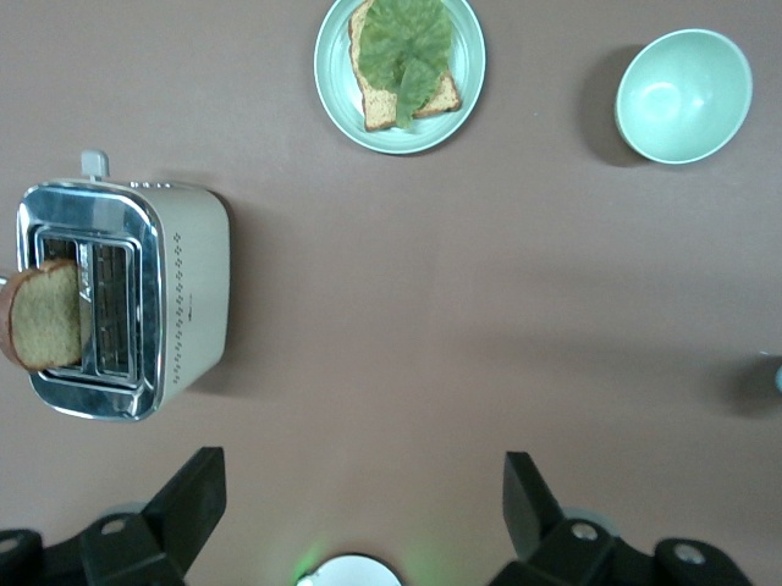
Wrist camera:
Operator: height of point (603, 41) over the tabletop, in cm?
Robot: 0.0cm
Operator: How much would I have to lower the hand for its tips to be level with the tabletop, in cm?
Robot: 46.9cm
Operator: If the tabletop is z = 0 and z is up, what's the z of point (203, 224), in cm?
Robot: 8.1cm
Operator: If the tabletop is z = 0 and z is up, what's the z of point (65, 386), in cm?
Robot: 17.6cm
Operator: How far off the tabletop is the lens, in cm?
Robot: 61.4cm
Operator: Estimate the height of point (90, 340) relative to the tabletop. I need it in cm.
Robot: 16.9cm
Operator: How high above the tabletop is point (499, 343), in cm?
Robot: 0.0cm
